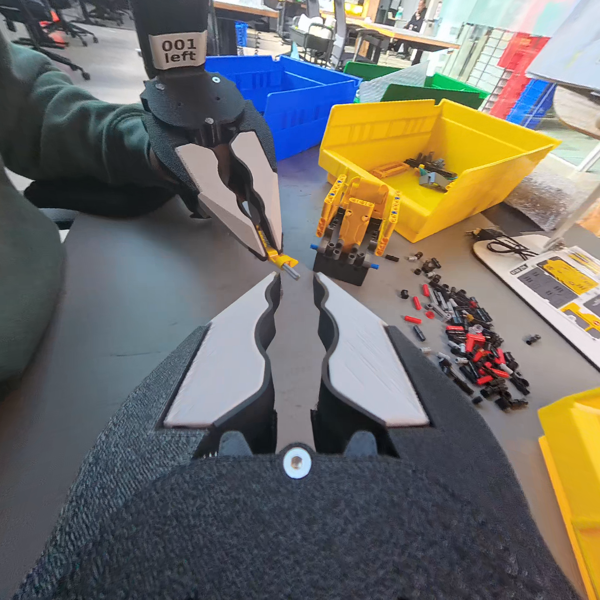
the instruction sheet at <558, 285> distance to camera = 30.0 centimeters.
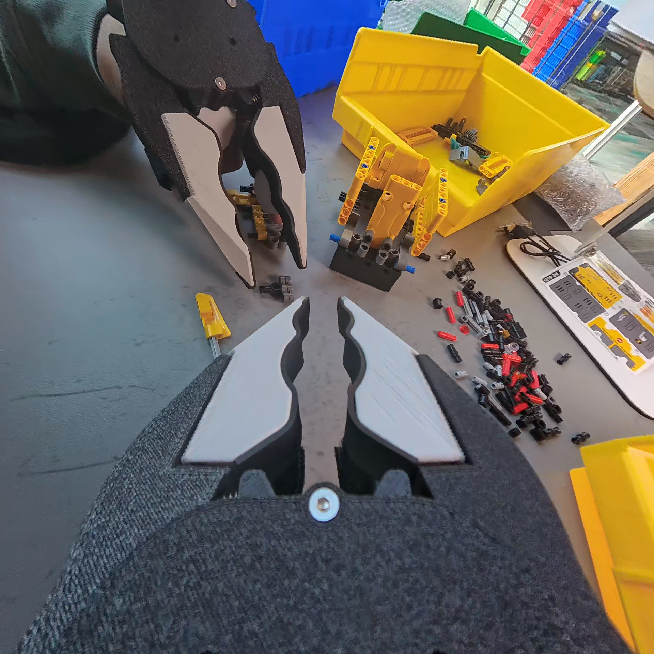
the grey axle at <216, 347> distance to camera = 17.2 centimeters.
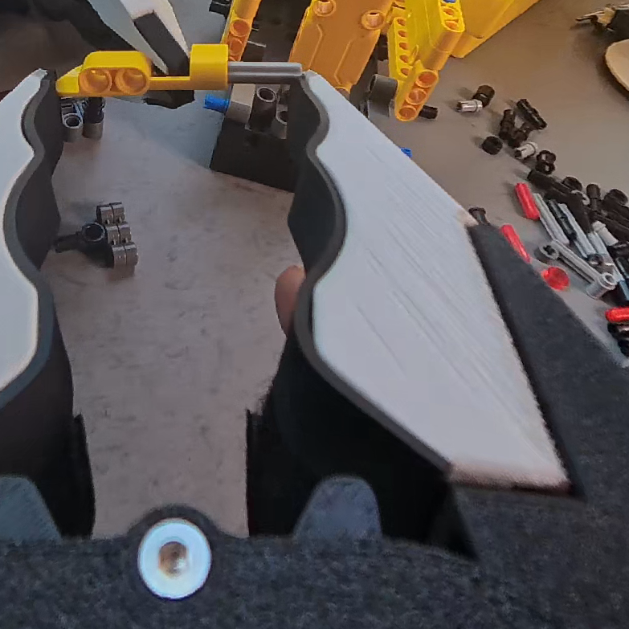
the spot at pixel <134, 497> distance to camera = 17.5 centimeters.
